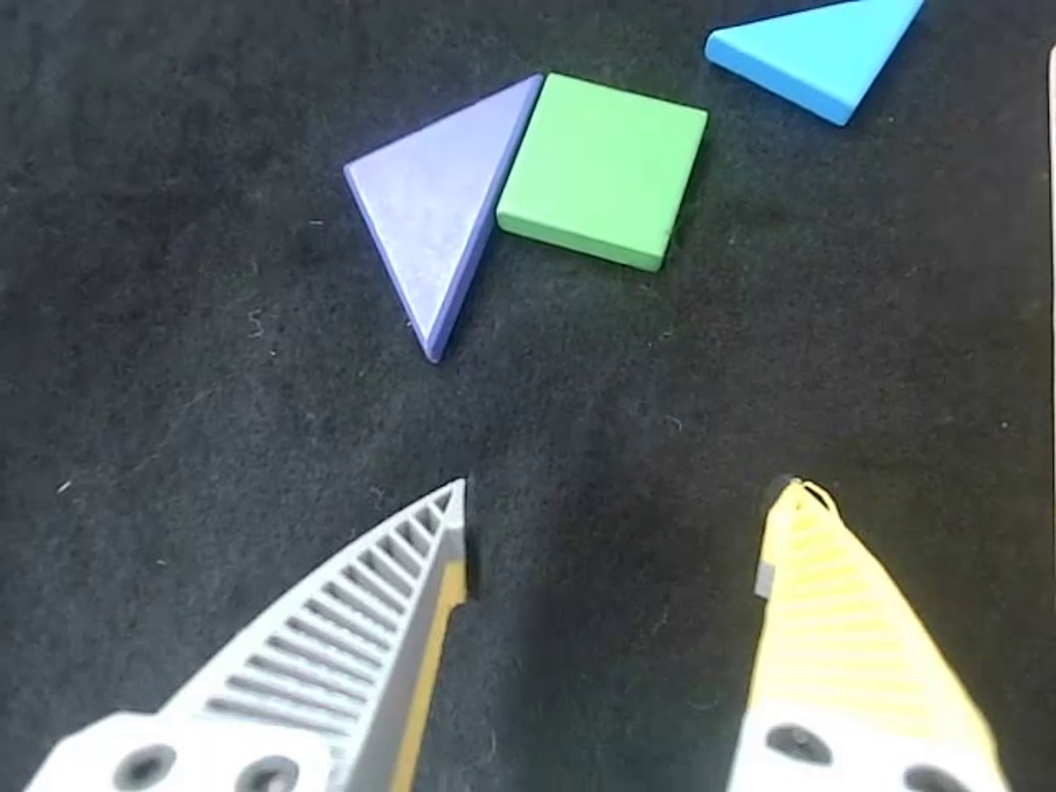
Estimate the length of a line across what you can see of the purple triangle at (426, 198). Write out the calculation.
Real size: about 3.5 cm
Opposite edges: (345, 171), (492, 221)
Size in pixels = sqrt((492 - 345)^2 + (221 - 171)^2) = 155 px
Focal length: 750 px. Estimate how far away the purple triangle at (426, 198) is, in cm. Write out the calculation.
Distance = focal length * real size / size in pixels = 750 * 3.5 / 155 = 16.9 cm
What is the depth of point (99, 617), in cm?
16.1
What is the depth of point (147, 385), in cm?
16.9
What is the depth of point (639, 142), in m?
0.161
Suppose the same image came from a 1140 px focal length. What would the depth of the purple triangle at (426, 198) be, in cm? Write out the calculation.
Distance = focal length * real size / size in pixels = 1140 * 3.5 / 155 = 25.7 cm
